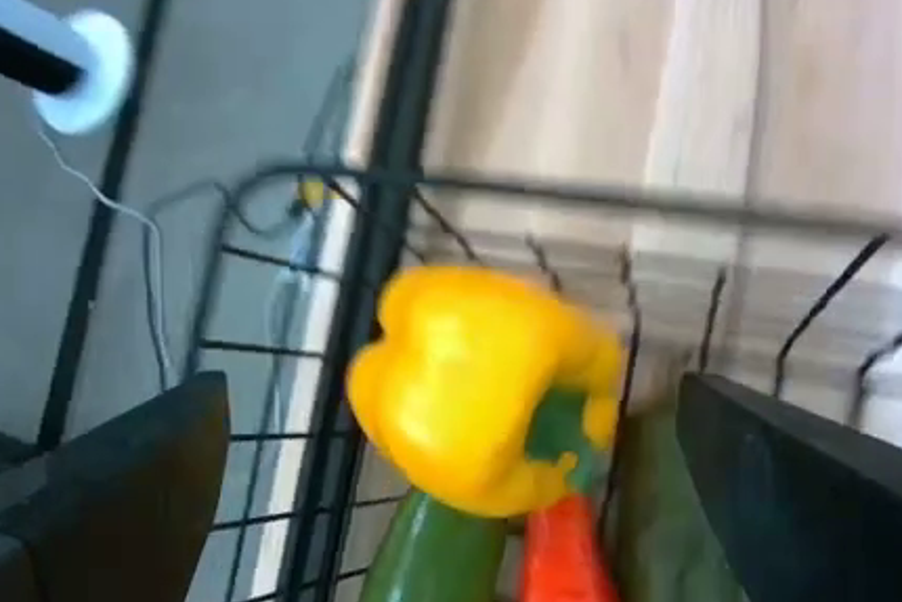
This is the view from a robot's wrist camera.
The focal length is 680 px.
How far should the jaws open to grab the yellow pepper at (489, 345)? -> About 81 millimeters, judging by the image.
What depth does the camera see the yellow pepper at (489, 345) at? -> It's roughly 195 millimeters from the lens.
